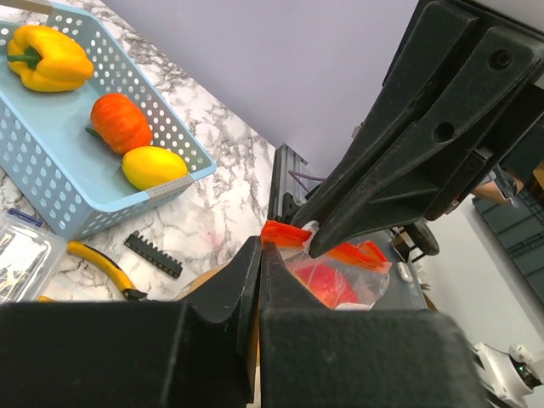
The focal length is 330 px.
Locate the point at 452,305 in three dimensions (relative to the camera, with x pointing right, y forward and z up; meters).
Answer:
(1.303, 2.410, -0.711)

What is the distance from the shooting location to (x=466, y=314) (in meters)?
2.312

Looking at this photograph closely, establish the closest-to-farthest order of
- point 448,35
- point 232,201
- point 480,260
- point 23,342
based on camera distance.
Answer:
point 23,342
point 448,35
point 232,201
point 480,260

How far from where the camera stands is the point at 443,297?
2.490 meters

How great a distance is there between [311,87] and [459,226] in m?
2.372

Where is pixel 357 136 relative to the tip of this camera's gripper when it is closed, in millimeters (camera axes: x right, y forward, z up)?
(47, 12, 54)

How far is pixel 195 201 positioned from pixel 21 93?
26.0 centimetres

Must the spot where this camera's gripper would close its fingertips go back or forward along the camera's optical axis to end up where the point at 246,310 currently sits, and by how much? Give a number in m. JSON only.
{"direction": "back", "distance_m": 0.070}

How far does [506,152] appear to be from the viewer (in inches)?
6.58

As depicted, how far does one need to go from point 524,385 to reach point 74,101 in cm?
116.7

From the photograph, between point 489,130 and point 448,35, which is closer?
point 448,35

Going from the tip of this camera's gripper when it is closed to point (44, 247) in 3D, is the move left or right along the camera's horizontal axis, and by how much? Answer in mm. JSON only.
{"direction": "left", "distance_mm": 196}

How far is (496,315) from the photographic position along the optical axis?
2.167m

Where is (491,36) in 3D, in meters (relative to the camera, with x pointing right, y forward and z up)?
(0.085, 0.128, 0.067)

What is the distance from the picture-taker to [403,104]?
153 mm

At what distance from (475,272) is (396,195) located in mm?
2678

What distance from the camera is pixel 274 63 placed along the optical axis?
777 mm

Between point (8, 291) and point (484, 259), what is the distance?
9.087ft

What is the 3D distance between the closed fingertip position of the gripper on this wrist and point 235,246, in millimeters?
392

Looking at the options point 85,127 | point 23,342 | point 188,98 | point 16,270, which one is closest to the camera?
point 23,342

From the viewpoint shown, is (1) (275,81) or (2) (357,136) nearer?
(2) (357,136)

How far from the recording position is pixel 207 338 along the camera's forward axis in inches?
1.71

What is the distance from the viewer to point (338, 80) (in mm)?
795

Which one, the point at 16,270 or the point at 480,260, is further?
the point at 480,260

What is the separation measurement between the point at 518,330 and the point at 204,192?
7.686 ft

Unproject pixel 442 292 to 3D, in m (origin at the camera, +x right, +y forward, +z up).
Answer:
(1.278, 2.510, -0.643)

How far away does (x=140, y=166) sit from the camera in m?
0.422
